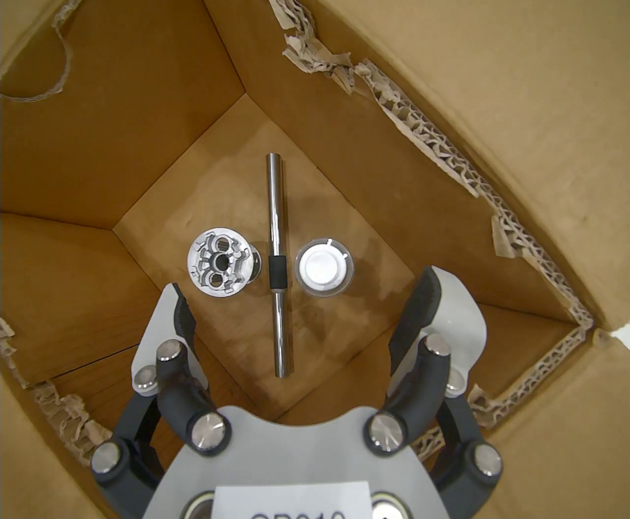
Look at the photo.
Does the surface at (543, 52) appear closer to the camera than the rod located at (275, 255) in this picture?
[A] No
[B] Yes
[B] Yes
How far off is the surface at (210, 312) from whoever took this picture?
[A] 9.0 cm
[B] 26.2 cm
[C] 5.3 cm
[D] 15.4 cm
[B] 26.2 cm
What's the camera's distance to the surface at (117, 313)?
[A] 35.1 cm
[B] 60.8 cm
[C] 11.6 cm
[D] 20.2 cm
[D] 20.2 cm
